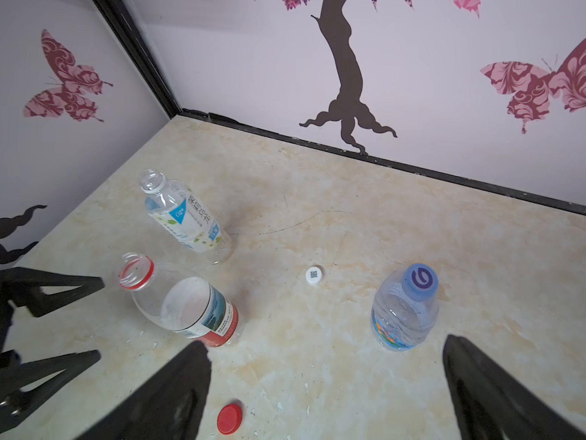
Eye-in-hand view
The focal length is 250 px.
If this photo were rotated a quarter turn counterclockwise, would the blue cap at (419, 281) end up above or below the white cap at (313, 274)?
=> above
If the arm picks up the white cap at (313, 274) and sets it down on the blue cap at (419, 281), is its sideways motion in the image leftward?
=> no
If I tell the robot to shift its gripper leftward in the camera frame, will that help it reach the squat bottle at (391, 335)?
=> no
